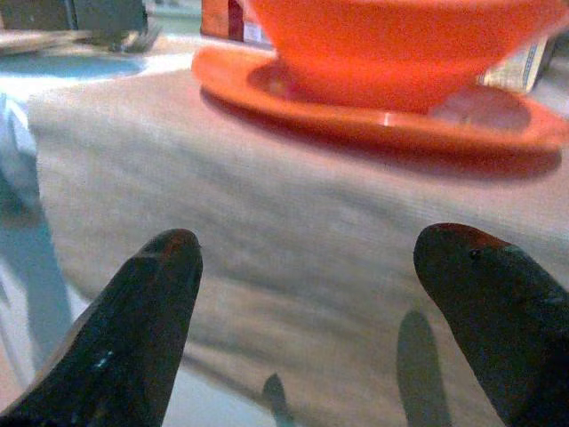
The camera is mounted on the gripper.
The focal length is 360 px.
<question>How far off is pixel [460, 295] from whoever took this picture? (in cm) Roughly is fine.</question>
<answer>8 cm.</answer>
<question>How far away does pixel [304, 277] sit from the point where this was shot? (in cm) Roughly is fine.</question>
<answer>15 cm.</answer>
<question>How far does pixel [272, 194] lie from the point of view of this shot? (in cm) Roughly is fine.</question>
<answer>14 cm.</answer>
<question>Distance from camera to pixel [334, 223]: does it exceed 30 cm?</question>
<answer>No.</answer>
